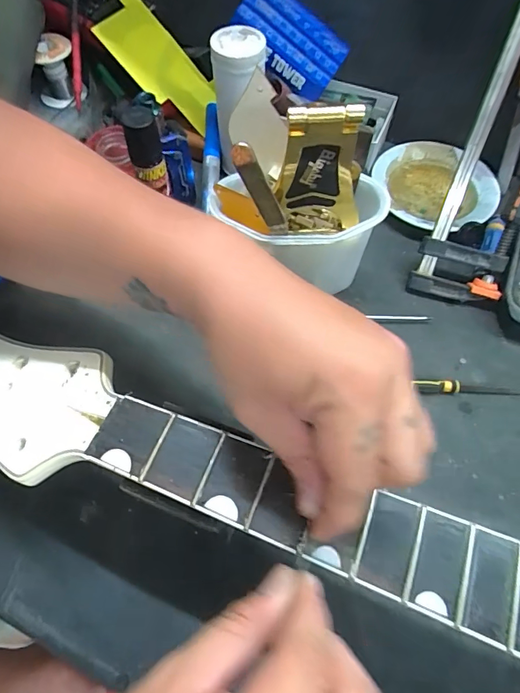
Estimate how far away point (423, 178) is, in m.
0.46
